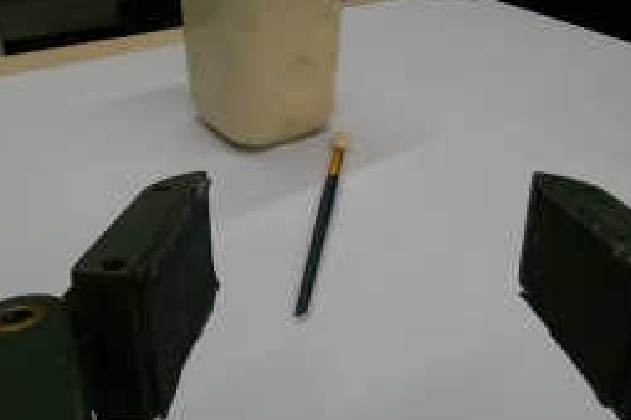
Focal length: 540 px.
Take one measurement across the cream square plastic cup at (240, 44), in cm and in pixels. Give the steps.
Actual span ≈ 9.6 cm
Edge pixels: (187, 44), (339, 44)
Apparent span = 339 − 187 = 152 px
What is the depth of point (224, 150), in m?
0.351
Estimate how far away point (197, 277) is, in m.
0.093
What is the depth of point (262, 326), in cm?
23.3
